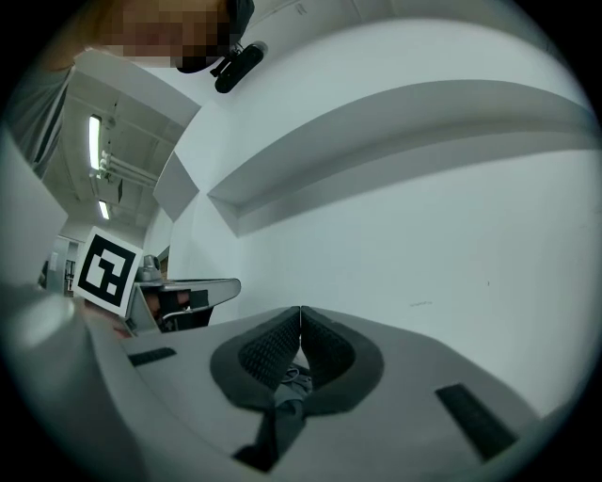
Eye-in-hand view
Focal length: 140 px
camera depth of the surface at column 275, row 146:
338 millimetres
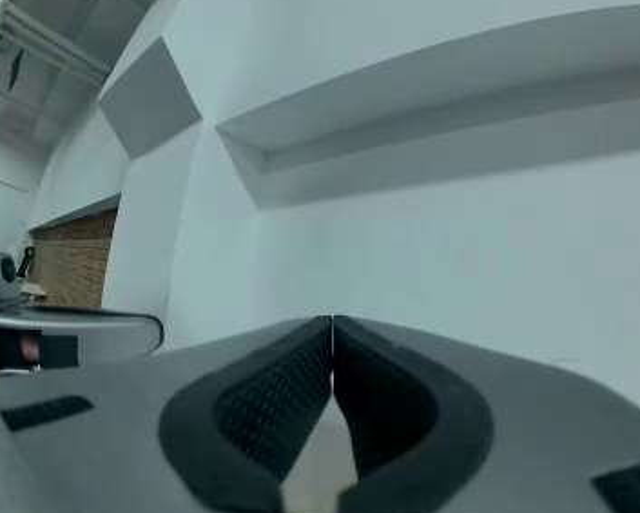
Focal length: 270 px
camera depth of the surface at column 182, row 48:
433 millimetres
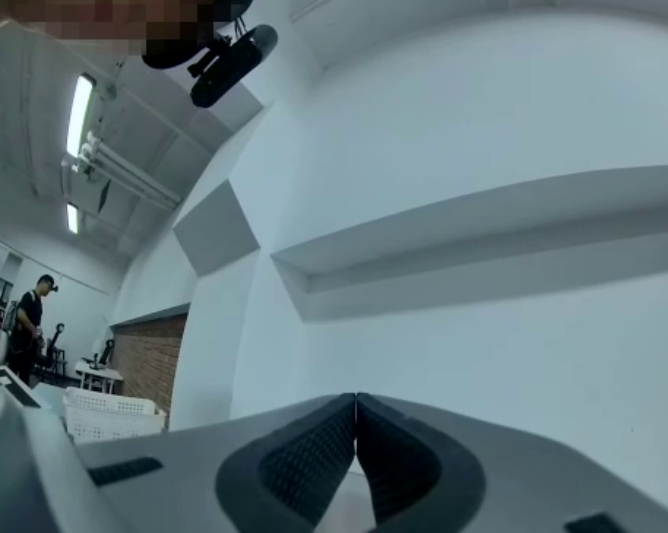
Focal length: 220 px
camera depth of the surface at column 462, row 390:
331 millimetres
